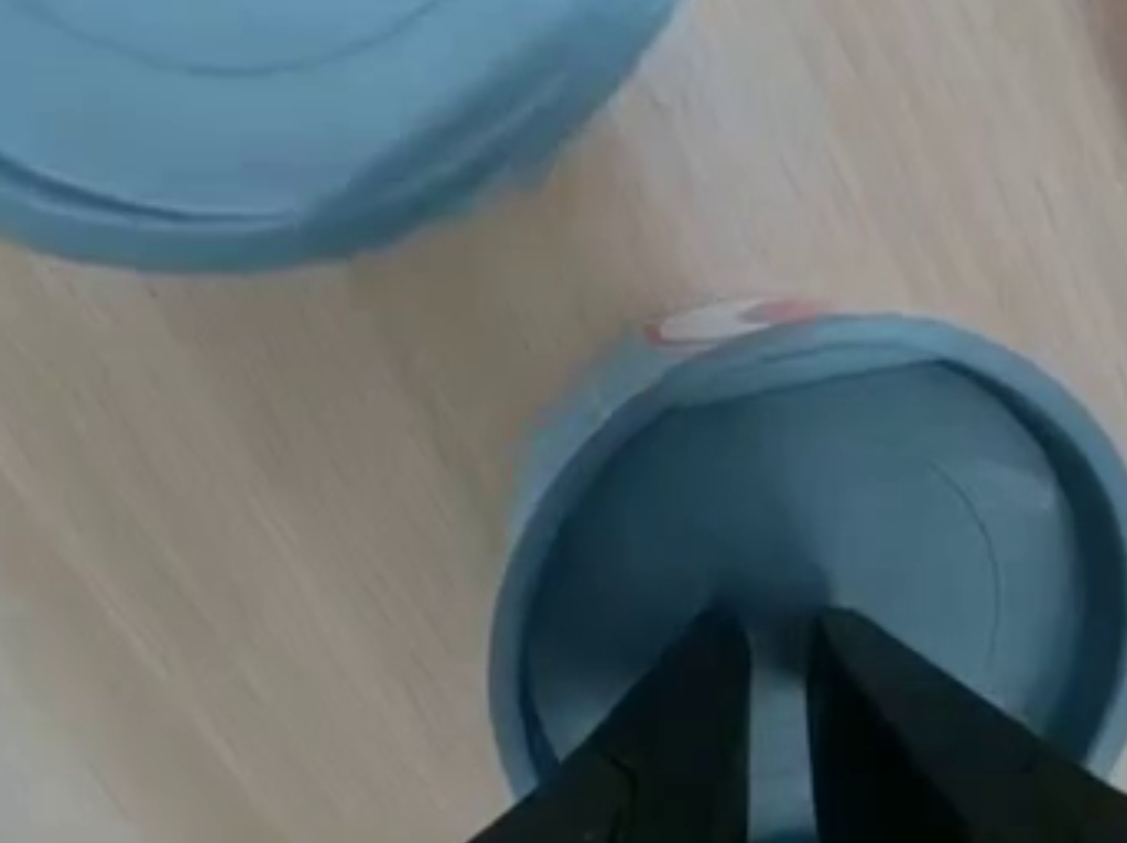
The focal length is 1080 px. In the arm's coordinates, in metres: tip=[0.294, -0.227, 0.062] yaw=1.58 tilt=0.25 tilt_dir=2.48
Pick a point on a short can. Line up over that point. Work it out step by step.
Short can: at (831, 583)
Where the gripper would land: (724, 585)
Gap right in the image ≈ 0.006 m
Gap up in the image ≈ 0.008 m
Image right, in the arm's axes = (cos(yaw), sin(yaw)) = (cos(1.58), sin(1.58)) = (-0.009, 1.000)
Image up, in the arm's axes = (-sin(yaw), cos(yaw)) = (-1.000, -0.009)
Move = gap right × image right + gap up × image up = 0.006 × (-0.009, 1.000) + 0.008 × (-1.000, -0.009) = (-0.008, 0.006) m
Target = tip + move = (0.294, -0.227) + (-0.008, 0.006) = (0.286, -0.221) m
Length of the move = √((-0.008)² + 0.006²) = 0.010 m
Already lined up (within 0.02 m)? 0.010 < 0.02, so yes
